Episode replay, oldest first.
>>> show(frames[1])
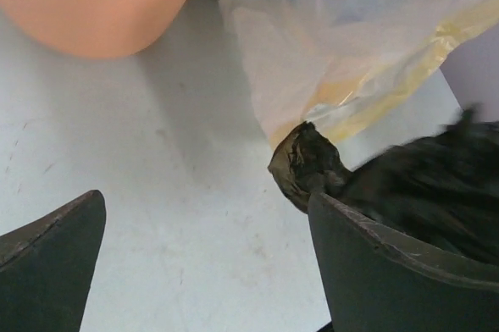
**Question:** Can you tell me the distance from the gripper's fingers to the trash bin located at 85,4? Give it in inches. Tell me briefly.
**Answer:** approx 9.4 inches

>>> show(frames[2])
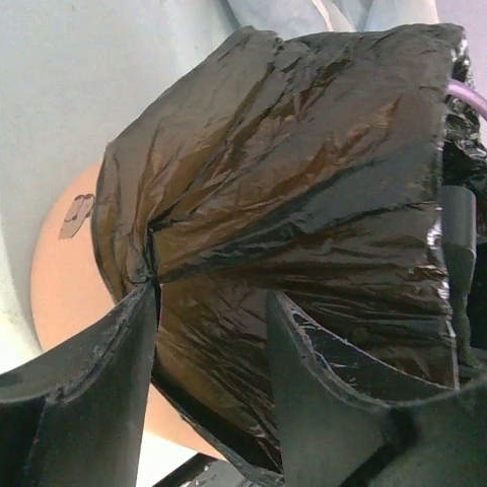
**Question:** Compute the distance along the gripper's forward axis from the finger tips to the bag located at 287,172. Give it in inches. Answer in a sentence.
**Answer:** I'd say 1.1 inches.

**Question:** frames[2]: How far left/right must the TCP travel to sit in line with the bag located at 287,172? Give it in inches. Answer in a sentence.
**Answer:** I'd say 1.0 inches right.

